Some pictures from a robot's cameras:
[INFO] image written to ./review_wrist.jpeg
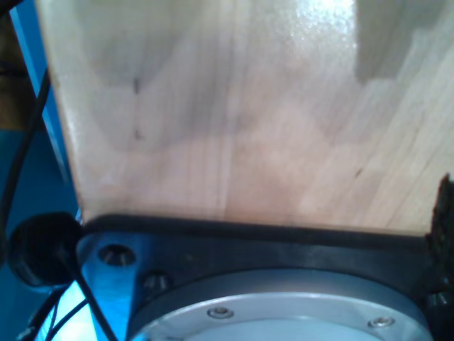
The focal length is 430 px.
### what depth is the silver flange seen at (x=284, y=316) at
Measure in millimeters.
140 millimeters.

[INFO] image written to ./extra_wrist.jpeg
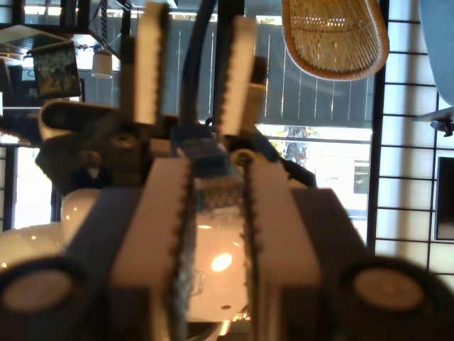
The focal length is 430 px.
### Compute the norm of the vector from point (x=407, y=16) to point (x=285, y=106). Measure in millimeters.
846 millimeters.

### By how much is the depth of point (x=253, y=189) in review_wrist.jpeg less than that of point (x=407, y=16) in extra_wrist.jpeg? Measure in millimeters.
1851 millimeters.

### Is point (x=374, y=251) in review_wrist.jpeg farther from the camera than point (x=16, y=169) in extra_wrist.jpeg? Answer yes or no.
No.

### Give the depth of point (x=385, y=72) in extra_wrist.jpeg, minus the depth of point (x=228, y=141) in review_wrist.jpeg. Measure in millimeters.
1929 millimeters.

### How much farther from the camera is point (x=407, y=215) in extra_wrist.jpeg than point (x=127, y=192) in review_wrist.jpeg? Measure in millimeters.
2067 millimeters.

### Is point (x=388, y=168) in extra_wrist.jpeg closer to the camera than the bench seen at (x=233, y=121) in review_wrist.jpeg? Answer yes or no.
No.

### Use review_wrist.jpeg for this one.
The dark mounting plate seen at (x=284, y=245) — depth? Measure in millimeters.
132 millimeters.

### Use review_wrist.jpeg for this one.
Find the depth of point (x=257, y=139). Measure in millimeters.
109 millimeters.

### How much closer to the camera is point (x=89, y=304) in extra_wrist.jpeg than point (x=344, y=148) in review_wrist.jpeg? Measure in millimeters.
43 millimeters.

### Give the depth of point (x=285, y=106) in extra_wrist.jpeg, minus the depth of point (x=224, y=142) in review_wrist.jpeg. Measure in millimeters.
2504 millimeters.

